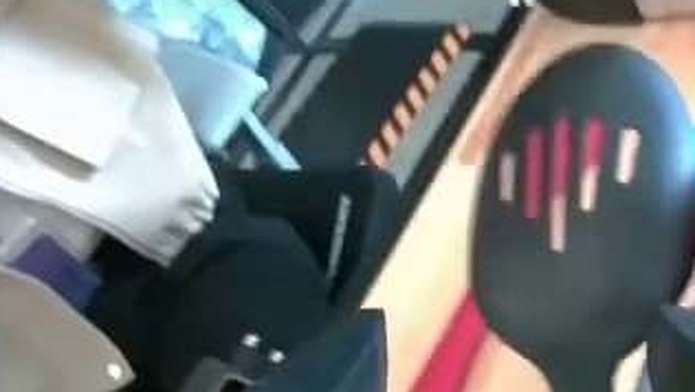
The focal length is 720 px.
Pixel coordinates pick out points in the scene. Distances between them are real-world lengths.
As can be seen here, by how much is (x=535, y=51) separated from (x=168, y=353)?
42.4 cm

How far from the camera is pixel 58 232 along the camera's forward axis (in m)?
0.708

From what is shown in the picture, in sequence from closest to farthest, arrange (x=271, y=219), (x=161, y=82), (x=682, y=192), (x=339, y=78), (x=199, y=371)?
(x=682, y=192) → (x=199, y=371) → (x=161, y=82) → (x=271, y=219) → (x=339, y=78)

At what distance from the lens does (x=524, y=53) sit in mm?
438

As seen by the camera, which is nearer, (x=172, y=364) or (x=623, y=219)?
(x=623, y=219)

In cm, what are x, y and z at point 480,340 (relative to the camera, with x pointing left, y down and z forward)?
(-6.3, 6.8, 33.2)

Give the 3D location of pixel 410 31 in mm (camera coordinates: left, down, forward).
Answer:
(-190, -481, 2118)

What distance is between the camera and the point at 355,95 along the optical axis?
2.082m

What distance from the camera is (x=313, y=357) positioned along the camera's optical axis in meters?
0.086

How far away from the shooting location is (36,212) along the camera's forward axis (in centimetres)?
69.7

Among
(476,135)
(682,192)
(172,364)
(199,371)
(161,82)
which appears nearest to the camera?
(682,192)

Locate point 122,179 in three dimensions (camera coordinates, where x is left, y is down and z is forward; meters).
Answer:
(0.204, -0.015, 0.703)

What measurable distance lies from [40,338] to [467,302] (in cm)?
46.4

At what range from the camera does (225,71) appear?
0.797 metres

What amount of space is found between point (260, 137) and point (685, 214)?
0.790 meters

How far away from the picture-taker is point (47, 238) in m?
0.707

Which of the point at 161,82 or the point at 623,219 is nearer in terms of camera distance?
the point at 623,219

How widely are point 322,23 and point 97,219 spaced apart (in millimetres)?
1994

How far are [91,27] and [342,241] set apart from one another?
0.320 meters

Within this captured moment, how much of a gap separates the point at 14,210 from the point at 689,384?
0.691 m

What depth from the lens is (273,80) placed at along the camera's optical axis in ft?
7.957

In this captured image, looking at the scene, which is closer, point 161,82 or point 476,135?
point 476,135

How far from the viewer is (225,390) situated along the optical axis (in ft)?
1.159
